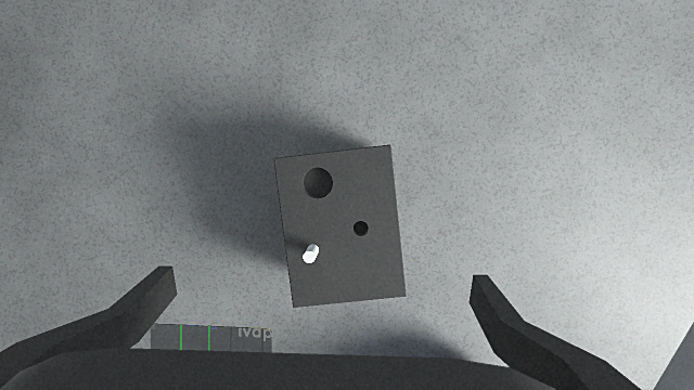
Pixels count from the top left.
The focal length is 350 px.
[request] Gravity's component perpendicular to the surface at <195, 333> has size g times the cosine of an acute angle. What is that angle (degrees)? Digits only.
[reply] 0
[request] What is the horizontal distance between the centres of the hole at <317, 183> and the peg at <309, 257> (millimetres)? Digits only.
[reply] 35
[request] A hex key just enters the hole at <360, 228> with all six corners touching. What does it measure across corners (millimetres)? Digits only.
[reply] 8
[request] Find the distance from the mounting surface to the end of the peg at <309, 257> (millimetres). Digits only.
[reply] 15
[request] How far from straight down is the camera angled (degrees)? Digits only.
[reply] 5
